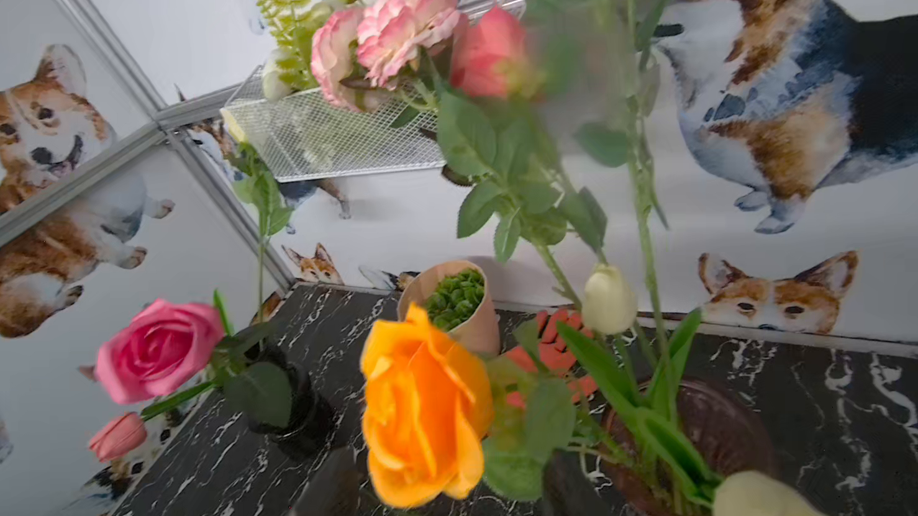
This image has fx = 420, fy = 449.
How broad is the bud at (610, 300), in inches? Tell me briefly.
I'd put it at 1.3 inches.

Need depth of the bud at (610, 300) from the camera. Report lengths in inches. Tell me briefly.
I'd say 10.1 inches.

